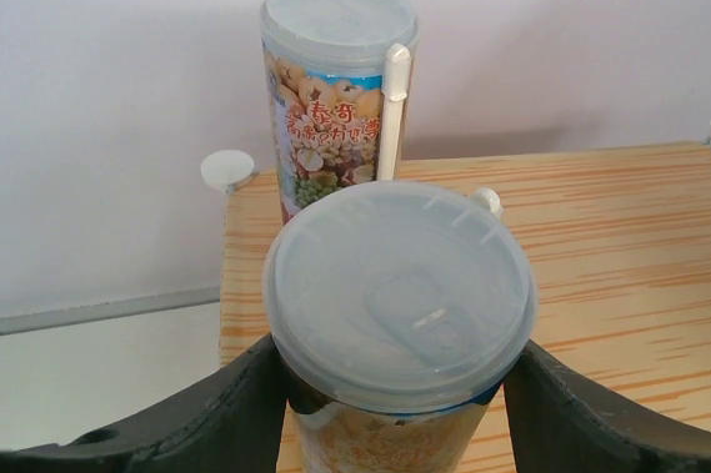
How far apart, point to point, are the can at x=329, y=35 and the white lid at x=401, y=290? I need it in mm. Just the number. 124
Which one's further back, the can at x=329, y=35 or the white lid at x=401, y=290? can
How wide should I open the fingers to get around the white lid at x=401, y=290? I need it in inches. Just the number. 2.5
